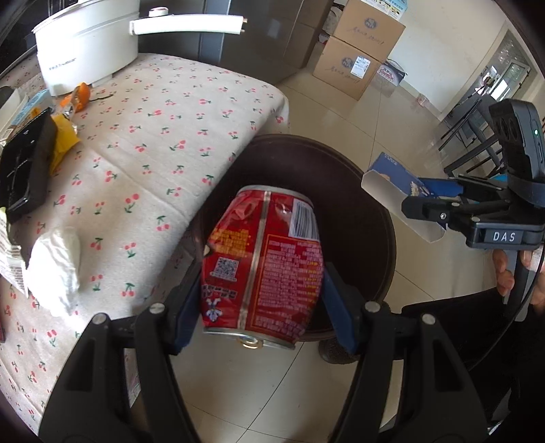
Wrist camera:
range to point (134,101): 22 centimetres
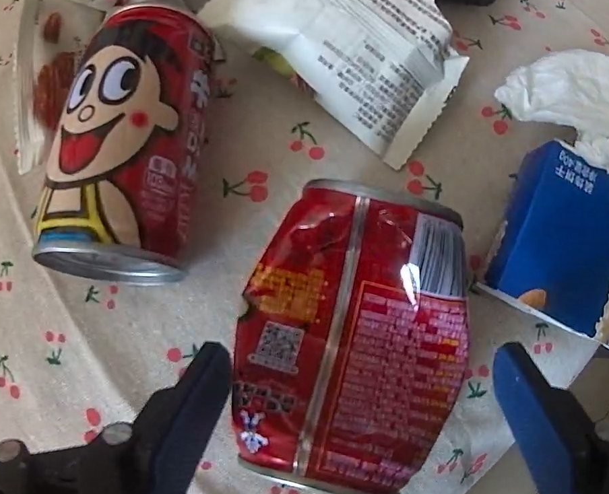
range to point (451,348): 11 centimetres
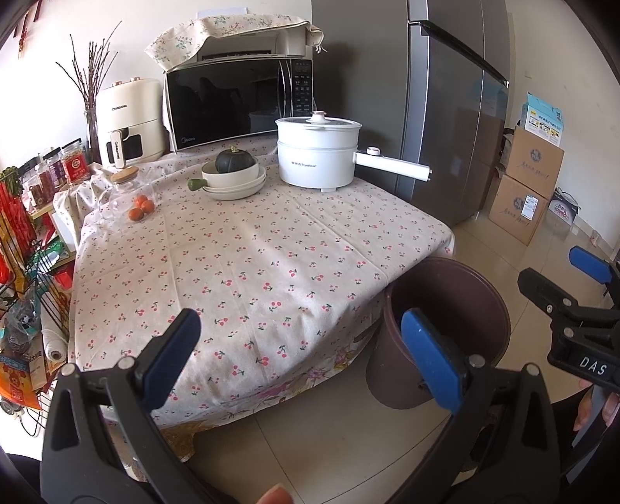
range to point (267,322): 29 centimetres
